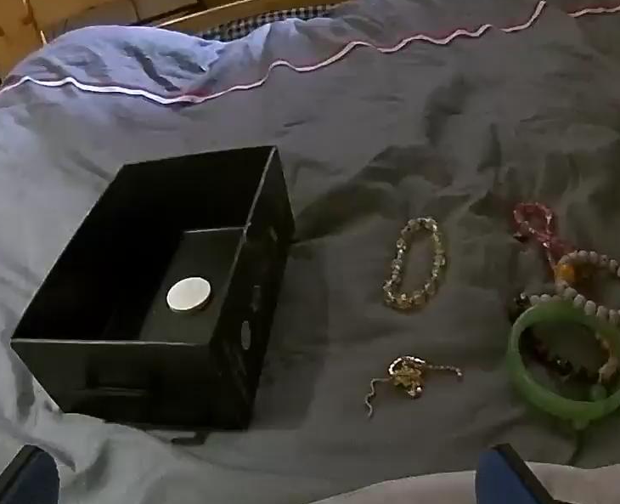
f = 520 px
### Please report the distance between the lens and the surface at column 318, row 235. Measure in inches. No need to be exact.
14 inches.

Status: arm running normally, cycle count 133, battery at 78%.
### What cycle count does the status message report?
133 cycles

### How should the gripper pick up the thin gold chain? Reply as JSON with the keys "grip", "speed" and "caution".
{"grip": "light pinch on the bunched middle part", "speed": "slow", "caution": "avoid pulling hard on the loose ends, as the chain could tangle or snap"}

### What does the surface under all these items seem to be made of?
Soft, wrinkled fabric

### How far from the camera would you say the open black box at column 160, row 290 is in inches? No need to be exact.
14 inches.

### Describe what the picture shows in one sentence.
An open black box with a round white item inside sits on a grey cloth, with several bracelets, a gold chain and a green bangle lying to its right.

